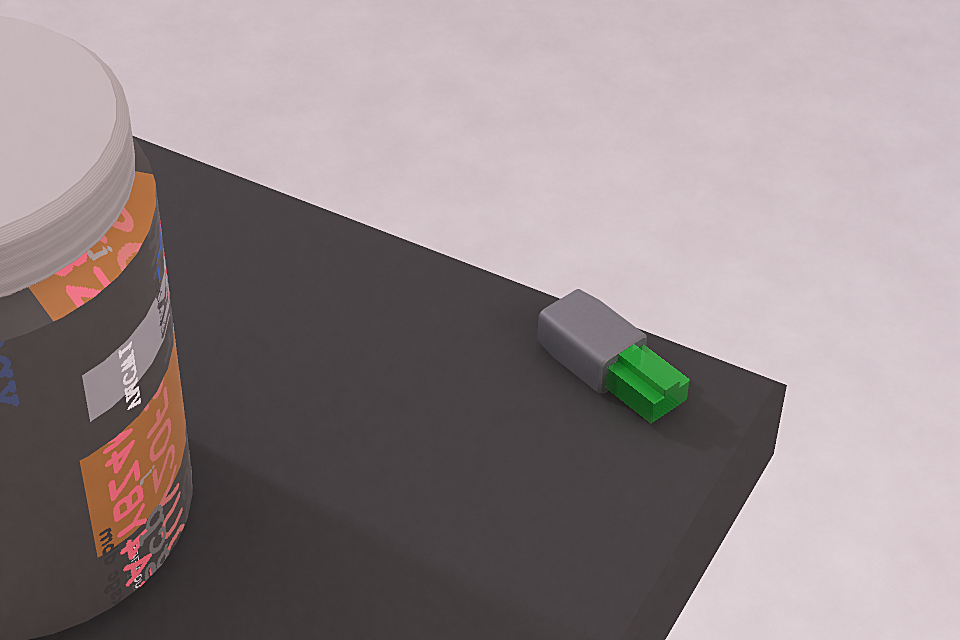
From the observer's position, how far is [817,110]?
6.014 feet

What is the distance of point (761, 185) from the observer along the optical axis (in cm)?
174.9

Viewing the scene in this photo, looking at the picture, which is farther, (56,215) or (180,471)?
(180,471)

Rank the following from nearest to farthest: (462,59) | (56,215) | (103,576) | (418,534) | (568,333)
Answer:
(56,215), (103,576), (418,534), (568,333), (462,59)

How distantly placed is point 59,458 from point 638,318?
1.29 m

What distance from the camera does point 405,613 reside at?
38.9 cm

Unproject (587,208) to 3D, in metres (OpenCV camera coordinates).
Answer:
(0.098, -0.101, 1.720)

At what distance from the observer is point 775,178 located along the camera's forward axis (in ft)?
5.76

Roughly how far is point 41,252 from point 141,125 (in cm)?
150.6

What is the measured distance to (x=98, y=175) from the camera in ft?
1.06

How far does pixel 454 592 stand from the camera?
39.3 cm

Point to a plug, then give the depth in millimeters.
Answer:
(610, 355), 428 millimeters

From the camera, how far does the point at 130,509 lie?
36.9 centimetres

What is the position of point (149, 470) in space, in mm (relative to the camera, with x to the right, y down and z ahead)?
(-64, 29, 370)

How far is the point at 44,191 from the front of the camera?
31.8 cm

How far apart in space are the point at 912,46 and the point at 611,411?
156.5cm

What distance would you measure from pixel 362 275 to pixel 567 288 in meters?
1.19

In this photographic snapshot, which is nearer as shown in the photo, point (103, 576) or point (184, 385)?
point (103, 576)
